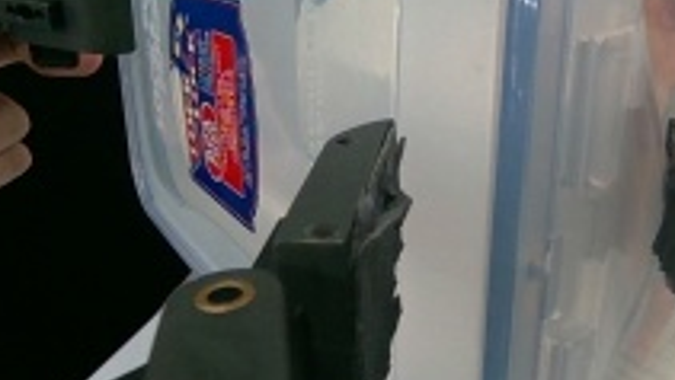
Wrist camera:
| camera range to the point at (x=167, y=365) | 6.3 cm |
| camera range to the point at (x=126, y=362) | 60.0 cm |
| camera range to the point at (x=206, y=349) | 6.4 cm |
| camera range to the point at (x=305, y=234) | 7.5 cm |
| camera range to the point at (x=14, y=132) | 30.0 cm |
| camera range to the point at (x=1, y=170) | 30.4 cm |
